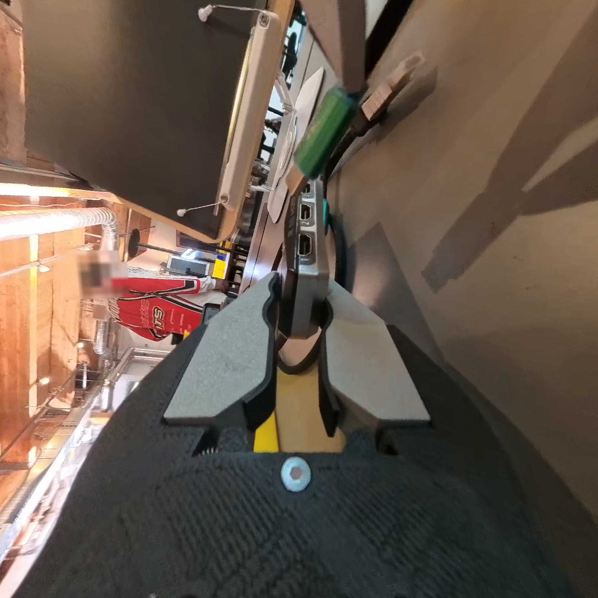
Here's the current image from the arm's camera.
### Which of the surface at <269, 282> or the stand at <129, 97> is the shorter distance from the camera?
surface at <269, 282>

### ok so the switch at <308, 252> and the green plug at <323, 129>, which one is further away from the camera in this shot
switch

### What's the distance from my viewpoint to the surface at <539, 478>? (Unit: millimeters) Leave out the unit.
65

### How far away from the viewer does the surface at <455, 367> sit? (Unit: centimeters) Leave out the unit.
9.2

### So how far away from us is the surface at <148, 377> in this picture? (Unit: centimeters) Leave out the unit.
7.4

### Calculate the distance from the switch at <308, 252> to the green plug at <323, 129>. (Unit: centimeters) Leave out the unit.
4.3

